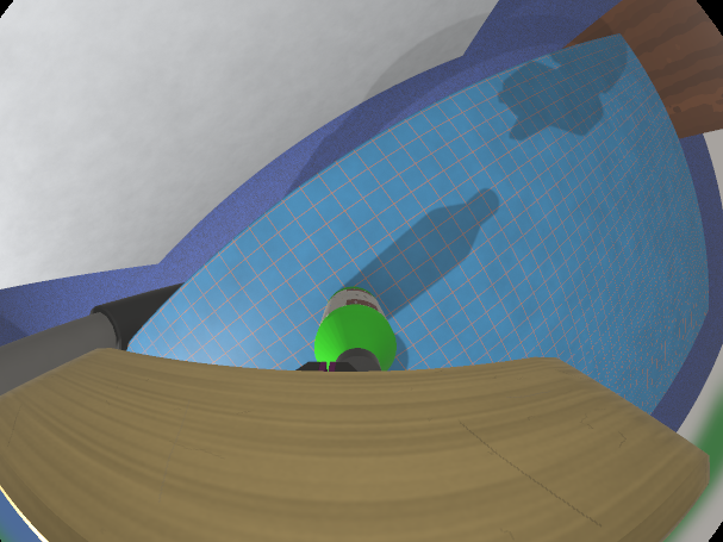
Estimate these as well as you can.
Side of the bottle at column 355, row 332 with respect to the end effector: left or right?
right
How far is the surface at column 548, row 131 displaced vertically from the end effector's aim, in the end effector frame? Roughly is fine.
up: 23 centimeters
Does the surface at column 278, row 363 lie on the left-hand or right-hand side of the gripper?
left
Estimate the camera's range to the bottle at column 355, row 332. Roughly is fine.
about 18 centimeters
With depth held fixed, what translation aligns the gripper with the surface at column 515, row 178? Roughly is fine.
right: 22 centimeters and up: 14 centimeters
